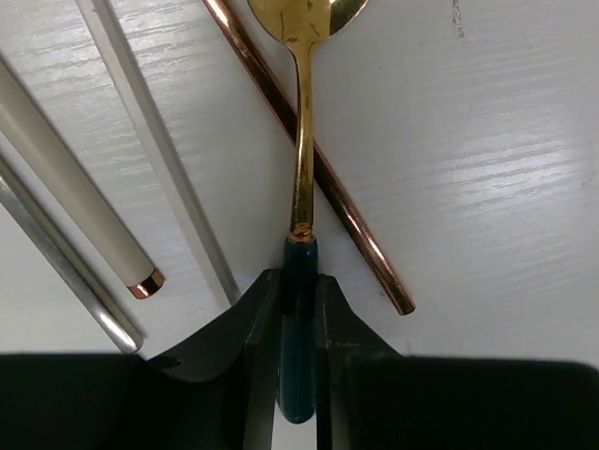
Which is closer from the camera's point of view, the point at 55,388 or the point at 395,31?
the point at 55,388

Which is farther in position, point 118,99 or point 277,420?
point 277,420

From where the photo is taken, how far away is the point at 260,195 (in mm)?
136

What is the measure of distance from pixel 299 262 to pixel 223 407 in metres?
0.081

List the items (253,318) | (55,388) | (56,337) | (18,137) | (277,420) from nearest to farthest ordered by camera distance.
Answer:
(55,388)
(253,318)
(18,137)
(56,337)
(277,420)

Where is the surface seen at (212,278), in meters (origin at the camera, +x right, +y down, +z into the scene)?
(-0.029, 0.018, 0.150)

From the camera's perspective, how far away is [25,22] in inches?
4.35

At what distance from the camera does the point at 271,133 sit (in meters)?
0.127

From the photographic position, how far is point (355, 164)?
134mm

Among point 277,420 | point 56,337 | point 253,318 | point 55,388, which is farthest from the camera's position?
point 277,420

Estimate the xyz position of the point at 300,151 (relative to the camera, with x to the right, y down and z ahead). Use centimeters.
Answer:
(0.0, -2.1, 12.5)

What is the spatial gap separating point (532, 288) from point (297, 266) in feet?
0.303

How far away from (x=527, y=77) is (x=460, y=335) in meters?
0.098

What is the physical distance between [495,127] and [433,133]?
19mm

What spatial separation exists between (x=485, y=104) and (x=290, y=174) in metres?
0.061

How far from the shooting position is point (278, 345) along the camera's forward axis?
132 millimetres

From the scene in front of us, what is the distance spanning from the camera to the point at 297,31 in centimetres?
10.7

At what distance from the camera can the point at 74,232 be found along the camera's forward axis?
13.8 cm

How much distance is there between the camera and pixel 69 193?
13.1 centimetres

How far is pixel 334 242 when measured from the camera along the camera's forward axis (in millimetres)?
146

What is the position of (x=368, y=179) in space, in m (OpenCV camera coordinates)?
(0.022, -0.014, 0.136)

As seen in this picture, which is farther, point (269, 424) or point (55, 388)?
point (269, 424)

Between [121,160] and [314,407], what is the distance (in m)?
0.107
